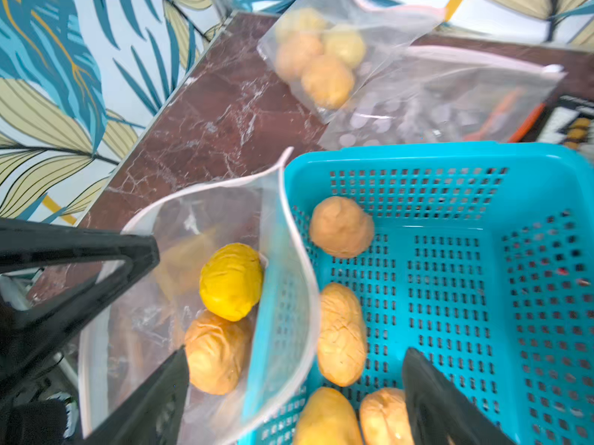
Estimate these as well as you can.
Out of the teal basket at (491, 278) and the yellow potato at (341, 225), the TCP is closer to the yellow potato.
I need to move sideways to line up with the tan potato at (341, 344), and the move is 4.4 centimeters to the right.
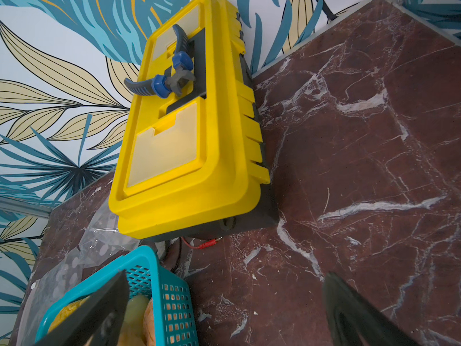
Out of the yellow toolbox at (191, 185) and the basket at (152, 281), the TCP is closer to the yellow toolbox.
